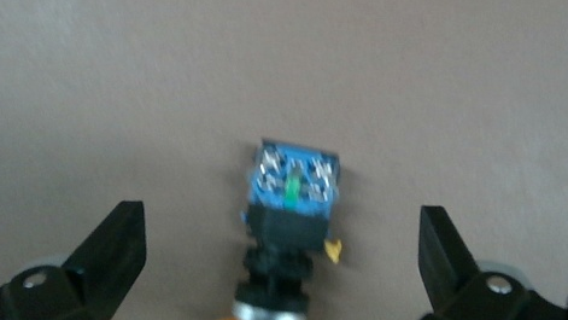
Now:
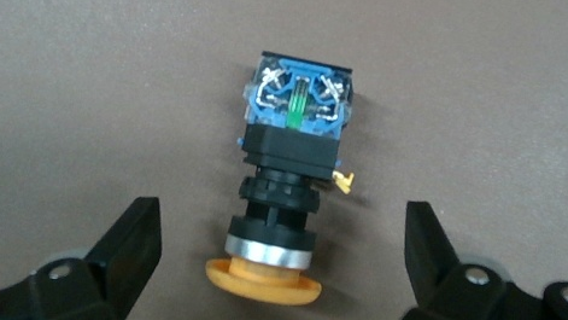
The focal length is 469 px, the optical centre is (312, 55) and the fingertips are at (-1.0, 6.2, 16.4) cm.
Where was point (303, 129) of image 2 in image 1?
[298, 208]
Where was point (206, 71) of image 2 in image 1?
[212, 149]
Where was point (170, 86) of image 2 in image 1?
[180, 162]
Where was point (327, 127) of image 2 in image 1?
[318, 206]
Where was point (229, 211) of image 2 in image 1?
[234, 281]
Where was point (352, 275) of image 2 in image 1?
out of view
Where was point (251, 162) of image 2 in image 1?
[253, 238]
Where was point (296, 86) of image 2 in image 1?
[291, 170]
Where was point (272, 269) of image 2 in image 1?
out of view
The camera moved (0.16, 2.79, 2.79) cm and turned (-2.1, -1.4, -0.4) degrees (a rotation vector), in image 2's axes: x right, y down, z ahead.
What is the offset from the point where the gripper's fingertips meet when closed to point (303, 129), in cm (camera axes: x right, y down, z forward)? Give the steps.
Same point in image 1: (298, 208)
Lens distortion: small
Corrected for the turn = (298, 208) rotated by (2.1, 1.4, 0.4) degrees = (309, 189)
Parallax in y = 189 - 129 = 60 px
Pixels from centre = 189 - 55 = 134 px
Depth = (focal length × move down - pixels from centre × move ahead) / parallax = (469 × 2.79 - 134 × 2.79) / 60 = (1308.51 - 373.86) / 60 = 934.65 / 60 = 15.6 cm
Right of the camera = (x - centre x) × depth / focal length = (303 - 312) × 15.6 / 469 = -0.3 cm
Down from the camera = (y - centre y) × depth / focal length = (129 - 55) × 15.6 / 469 = 2.5 cm
Offset = (right, down, depth) - fingertips = (-0.3, 2.5, 15.6) - (-1.0, 6.2, 16.4) = (0.7, -3.7, -0.8) cm
Between the fingers? no
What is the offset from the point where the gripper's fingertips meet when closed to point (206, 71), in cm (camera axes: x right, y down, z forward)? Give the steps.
Same point in image 1: (212, 149)
Lens distortion: small
Corrected for the turn = (212, 149) rotated by (2.1, 1.4, 0.4) degrees = (224, 130)
Parallax in y = 130 - 71 = 59 px
Pixels from centre = 130 - 55 = 75 px
Depth = (focal length × move down - pixels from centre × move ahead) / parallax = (469 × 2.79 - 75 × 2.79) / 59 = (1308.51 - 209.25) / 59 = 1099.26 / 59 = 18.6 cm
Right of the camera = (x - centre x) × depth / focal length = (206 - 312) × 18.6 / 469 = -4.2 cm
Down from the camera = (y - centre y) × depth / focal length = (71 - 55) × 18.6 / 469 = 0.6 cm
Offset = (right, down, depth) - fingertips = (-4.2, 0.6, 18.6) - (-1.0, 6.2, 16.4) = (-3.2, -5.6, 2.2) cm
Between the fingers? no
